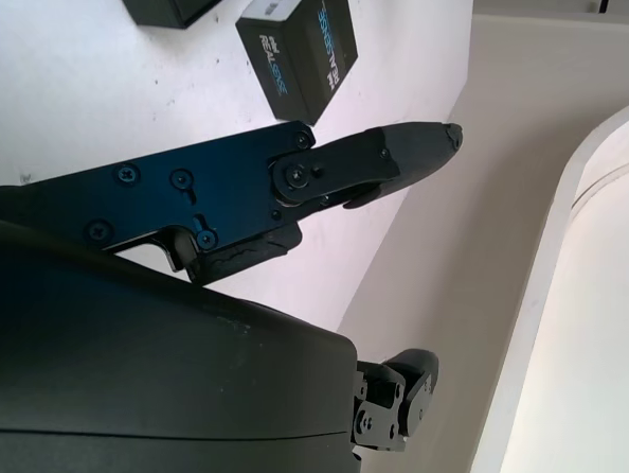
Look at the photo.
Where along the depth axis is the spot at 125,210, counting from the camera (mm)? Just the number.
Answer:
74
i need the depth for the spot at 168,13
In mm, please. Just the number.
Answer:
205
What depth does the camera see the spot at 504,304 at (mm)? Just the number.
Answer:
673
